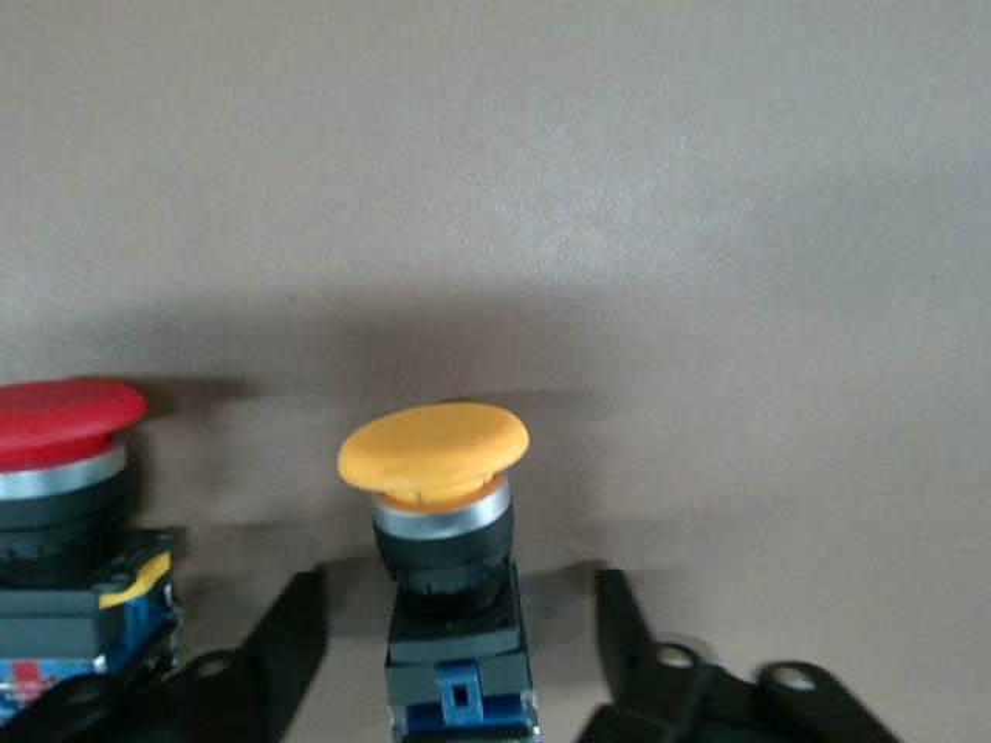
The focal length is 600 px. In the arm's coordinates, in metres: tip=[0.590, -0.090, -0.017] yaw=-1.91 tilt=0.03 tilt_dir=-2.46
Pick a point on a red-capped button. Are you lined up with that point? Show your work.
Red-capped button: at (59, 421)
Where the gripper would land: (459, 591)
Gap right in the picture ~ -0.081 m
Gap up in the picture ~ 0.055 m
Picture right, in the arm's axes = (cos(yaw), sin(yaw)) = (cos(-1.91), sin(-1.91)) = (-0.333, -0.943)
Picture up, in the arm's axes = (-sin(yaw), cos(yaw)) = (0.943, -0.333)
Move = gap right * picture right + gap up * picture up = -0.081 * (-0.333, -0.943) + 0.055 * (0.943, -0.333) = (0.079, 0.058) m
Target = tip + move = (0.590, -0.090) + (0.079, 0.058) = (0.669, -0.032) m
Length of the move = sqrt(0.079**2 + 0.058**2) = 0.098 m
Lined up (within 0.02 m)? 0.098 >= 0.02, so no
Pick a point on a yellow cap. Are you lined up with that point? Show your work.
Yellow cap: at (428, 457)
Where the gripper would land: (459, 591)
Gap right in the picture ~ -0.002 m
Gap up in the picture ~ 0.049 m
Picture right, in the arm's axes = (cos(yaw), sin(yaw)) = (cos(-1.91), sin(-1.91)) = (-0.333, -0.943)
Picture up, in the arm's axes = (-sin(yaw), cos(yaw)) = (0.943, -0.333)
Move = gap right * picture right + gap up * picture up = -0.002 * (-0.333, -0.943) + 0.049 * (0.943, -0.333) = (0.047, -0.014) m
Target = tip + move = (0.590, -0.090) + (0.047, -0.014) = (0.637, -0.104) m
Length of the move = sqrt(0.047**2 + (-0.014)**2) = 0.049 m
Lined up (within 0.02 m)? 0.049 >= 0.02, so no
